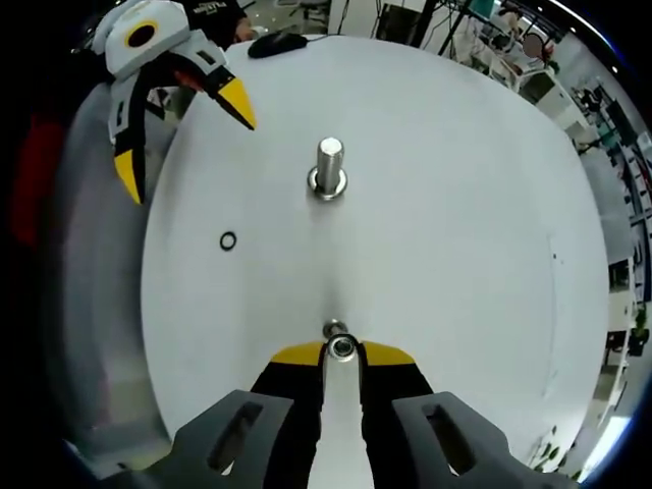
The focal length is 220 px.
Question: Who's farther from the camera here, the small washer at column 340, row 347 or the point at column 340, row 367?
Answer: point at column 340, row 367

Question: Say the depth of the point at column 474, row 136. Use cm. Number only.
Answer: 24.3

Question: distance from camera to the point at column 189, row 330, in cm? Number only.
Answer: 16.7

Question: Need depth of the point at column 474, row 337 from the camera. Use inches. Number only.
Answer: 7.3

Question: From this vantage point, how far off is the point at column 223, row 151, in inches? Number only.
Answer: 8.1

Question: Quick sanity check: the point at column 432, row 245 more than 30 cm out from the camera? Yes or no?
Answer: no

